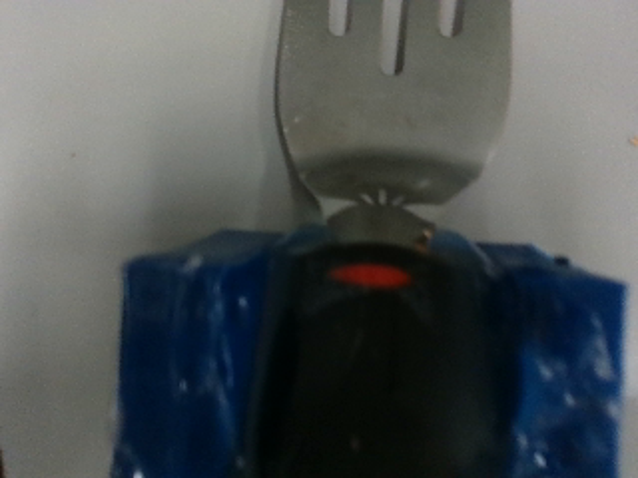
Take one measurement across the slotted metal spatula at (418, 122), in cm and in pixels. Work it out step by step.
Real span ≈ 4.0 cm
Edge pixels: (280, 122), (503, 122)
Span in pixels = 503 - 280 = 223 px
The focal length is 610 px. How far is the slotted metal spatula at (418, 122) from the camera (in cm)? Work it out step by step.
Depth = focal length · real span / span in pixels = 610 · 4.0 / 223 = 10.9 cm
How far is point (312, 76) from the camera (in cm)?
11.3
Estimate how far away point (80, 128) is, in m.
0.119
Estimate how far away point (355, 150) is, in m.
0.108
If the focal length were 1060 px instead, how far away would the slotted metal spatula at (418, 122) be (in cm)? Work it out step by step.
Depth = focal length · real span / span in pixels = 1060 · 4.0 / 223 = 19.0 cm
